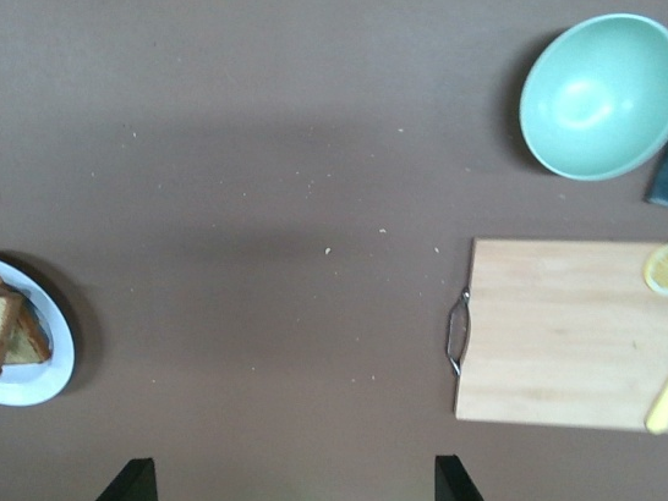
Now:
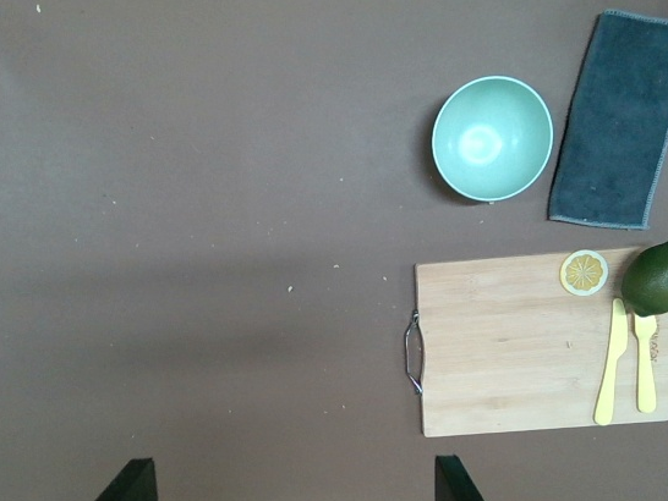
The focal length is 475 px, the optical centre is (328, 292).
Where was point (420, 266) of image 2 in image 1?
[480, 242]
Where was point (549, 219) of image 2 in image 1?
[648, 201]
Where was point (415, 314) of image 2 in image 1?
[465, 293]
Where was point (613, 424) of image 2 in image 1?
[666, 430]
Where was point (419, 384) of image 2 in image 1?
[458, 365]
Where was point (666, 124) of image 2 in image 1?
out of view
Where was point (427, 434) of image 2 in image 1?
[459, 416]
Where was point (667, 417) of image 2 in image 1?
out of view
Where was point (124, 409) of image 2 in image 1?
[145, 354]
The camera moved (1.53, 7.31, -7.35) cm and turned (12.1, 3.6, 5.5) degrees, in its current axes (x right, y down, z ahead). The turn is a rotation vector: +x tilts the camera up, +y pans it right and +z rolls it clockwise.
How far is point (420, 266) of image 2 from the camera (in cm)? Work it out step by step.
Match in image 1: (480, 242)
Lens distortion: small
Corrected for the turn = (480, 242) rotated by (-12.1, -3.6, -5.5) degrees = (447, 330)
Disparity in y = 330 - 266 = 64 px
Pixels from centre = 330 - 292 = 38 px
Depth = (focal length * move down - pixels from centre * move ahead) / disparity = (475 * 7.31 - 38 * (-7.35)) / 64 = (3472.25 - (-279.3)) / 64 = 3751.55 / 64 = 58.6 cm
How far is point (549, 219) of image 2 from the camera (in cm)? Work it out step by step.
Match in image 1: (648, 201)
Lens distortion: small
Corrected for the turn = (648, 201) rotated by (-12.1, -3.6, -5.5) degrees = (595, 277)
Disparity in y = 277 - 219 = 58 px
Pixels from centre = 277 - 292 = -15 px
Depth = (focal length * move down - pixels from centre * move ahead) / disparity = (475 * 7.31 - (-15) * (-7.35)) / 58 = (3472.25 - 110.25) / 58 = 3362 / 58 = 58.0 cm
